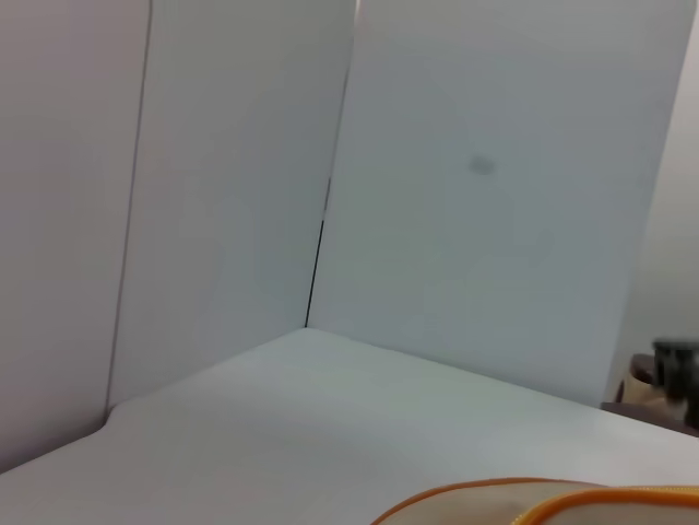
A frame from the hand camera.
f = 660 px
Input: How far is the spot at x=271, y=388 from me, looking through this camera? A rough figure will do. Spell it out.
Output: Seventy-one centimetres
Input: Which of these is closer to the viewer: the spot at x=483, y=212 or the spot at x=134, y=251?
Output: The spot at x=134, y=251
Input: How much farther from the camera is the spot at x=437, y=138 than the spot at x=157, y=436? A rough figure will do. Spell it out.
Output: Thirty-two centimetres
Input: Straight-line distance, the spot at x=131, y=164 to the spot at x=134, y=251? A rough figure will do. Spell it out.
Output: Eight centimetres
